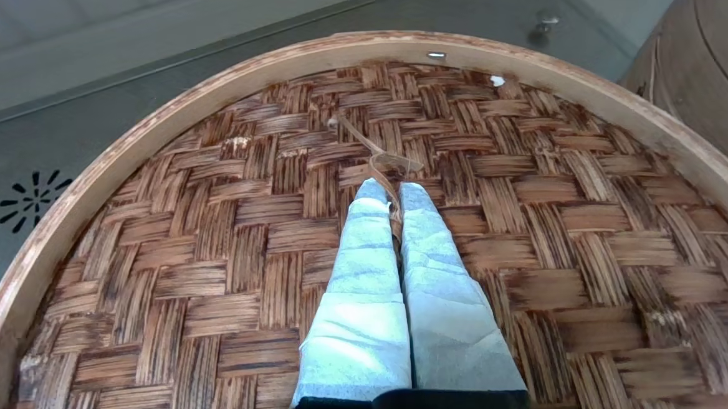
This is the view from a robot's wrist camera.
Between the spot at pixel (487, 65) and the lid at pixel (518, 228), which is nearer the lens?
the lid at pixel (518, 228)
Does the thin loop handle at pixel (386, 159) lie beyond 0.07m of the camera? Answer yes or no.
yes
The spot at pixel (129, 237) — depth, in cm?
about 15.3cm
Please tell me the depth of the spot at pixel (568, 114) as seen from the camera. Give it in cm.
about 16.7cm
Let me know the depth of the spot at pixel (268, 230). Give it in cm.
about 14.6cm
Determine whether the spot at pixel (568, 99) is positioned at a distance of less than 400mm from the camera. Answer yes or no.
yes
